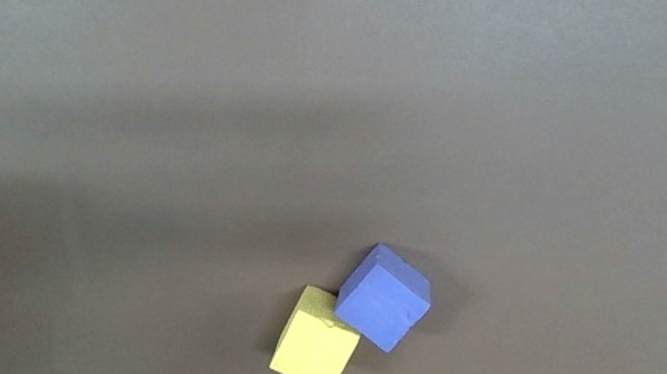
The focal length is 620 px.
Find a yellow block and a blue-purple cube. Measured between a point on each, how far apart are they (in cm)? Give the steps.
Yellow block: at (317, 344), depth ~ 52.7 cm
Blue-purple cube: at (384, 298), depth ~ 51.3 cm
Gap in the image plane ~ 7.1 cm
Depth gap = 52.7 - 51.3 = 1.4 cm
Total distance = sqrt(gap in the image plane**2 + depth gap**2) = sqrt(7.1**2 + 1.4**2) = 7.2 cm
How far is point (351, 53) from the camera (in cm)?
51.9
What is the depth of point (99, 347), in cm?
59.9
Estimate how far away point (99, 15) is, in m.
0.516
